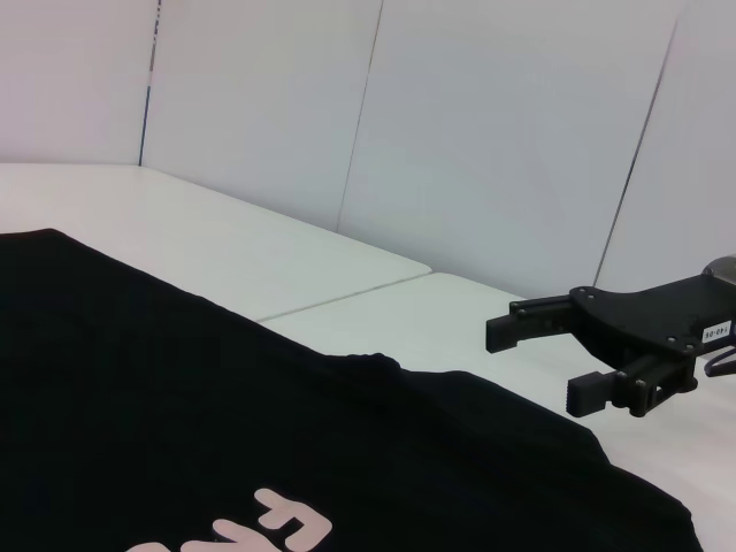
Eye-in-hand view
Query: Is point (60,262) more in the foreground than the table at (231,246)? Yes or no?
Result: yes
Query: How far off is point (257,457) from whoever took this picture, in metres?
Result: The depth is 0.402 m.
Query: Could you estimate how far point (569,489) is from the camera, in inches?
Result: It's 17.2 in away.
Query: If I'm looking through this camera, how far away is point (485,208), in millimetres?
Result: It's roughly 927 mm from the lens.
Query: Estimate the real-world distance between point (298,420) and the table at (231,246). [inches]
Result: Best guess: 16.0 in.
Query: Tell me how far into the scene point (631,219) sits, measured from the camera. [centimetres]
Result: Its depth is about 84.9 cm.
